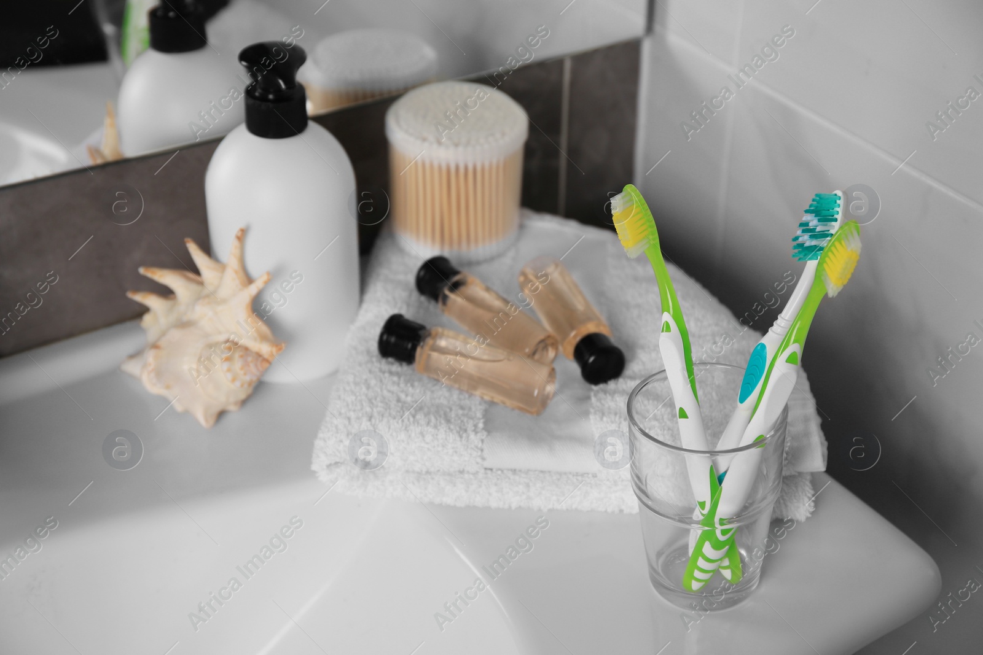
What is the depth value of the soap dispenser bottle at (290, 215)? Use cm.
71.5 cm
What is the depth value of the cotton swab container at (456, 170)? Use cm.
77.7 cm
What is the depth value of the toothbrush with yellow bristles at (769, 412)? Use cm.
59.7 cm
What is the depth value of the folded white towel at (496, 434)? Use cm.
69.1 cm
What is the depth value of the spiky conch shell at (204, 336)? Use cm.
73.6 cm
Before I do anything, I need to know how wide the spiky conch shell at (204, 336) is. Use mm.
74 mm
